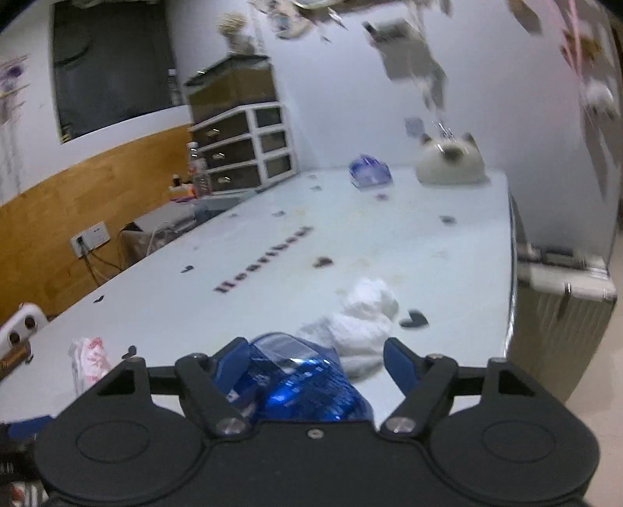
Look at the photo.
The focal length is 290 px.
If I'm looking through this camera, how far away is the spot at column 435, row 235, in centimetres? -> About 40.8cm.
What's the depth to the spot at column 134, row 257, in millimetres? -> About 1053mm.
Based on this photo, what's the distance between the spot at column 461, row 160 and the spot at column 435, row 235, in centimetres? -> About 29.3cm.
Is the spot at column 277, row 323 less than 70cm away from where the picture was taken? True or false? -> True.
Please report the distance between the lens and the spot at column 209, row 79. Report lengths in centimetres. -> About 87.8cm.
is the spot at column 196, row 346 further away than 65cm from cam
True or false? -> False.
